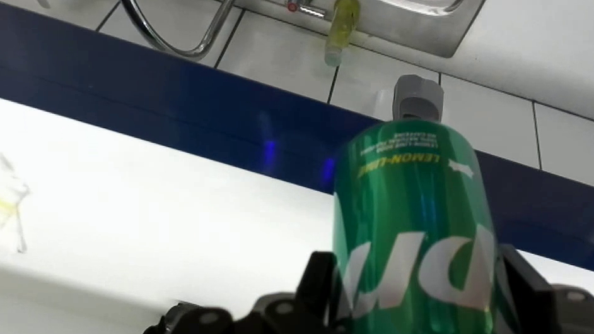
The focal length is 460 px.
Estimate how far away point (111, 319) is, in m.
0.489
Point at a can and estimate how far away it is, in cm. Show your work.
Location: (415, 202)
Opposite edges: (336, 273), (493, 233)
Apparent size = √((493 − 336)² + (273 − 233)²) = 162 px
Real size ≈ 5.1 cm
Distance = focal length × real size / apparent size = 460 × 5.1 / 162 = 14.5 cm
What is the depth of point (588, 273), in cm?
28.3
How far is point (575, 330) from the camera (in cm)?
10.0
